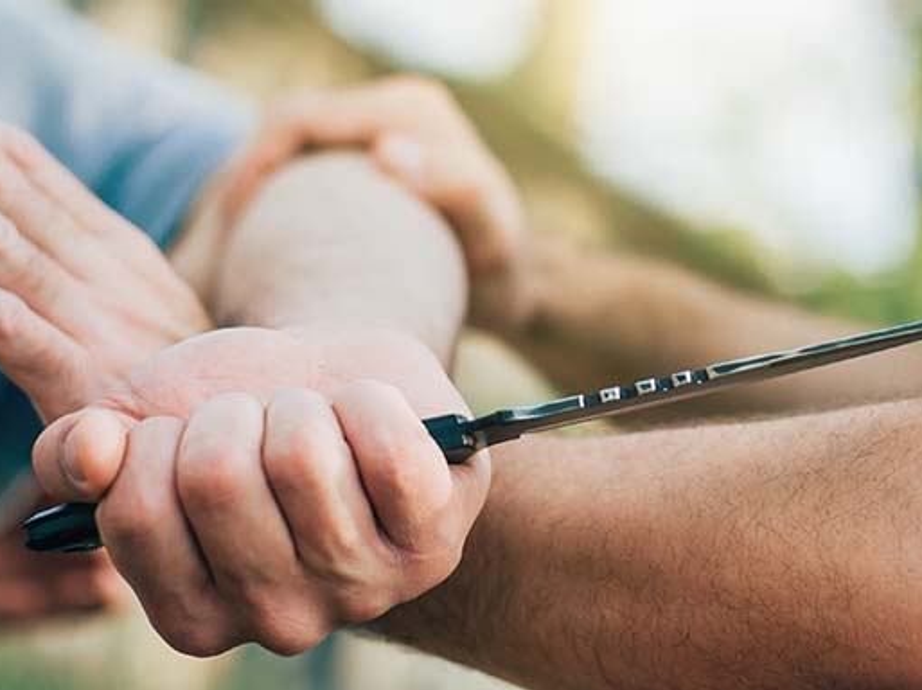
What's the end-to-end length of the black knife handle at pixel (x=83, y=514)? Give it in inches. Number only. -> 4.2
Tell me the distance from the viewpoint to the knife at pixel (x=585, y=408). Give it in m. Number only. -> 0.462
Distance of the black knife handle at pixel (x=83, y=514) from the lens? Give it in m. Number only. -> 0.456
